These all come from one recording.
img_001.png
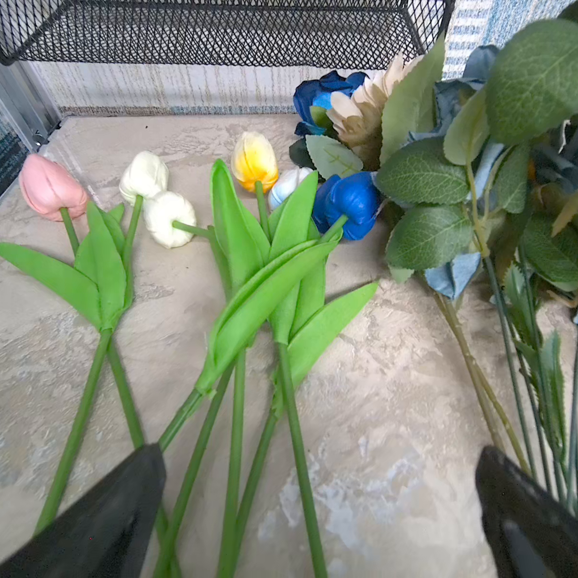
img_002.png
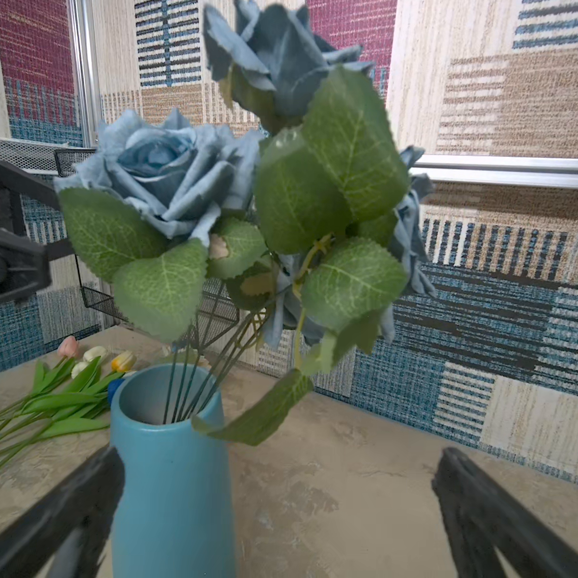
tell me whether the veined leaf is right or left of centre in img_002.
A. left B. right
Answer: A
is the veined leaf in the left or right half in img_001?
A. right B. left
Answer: A
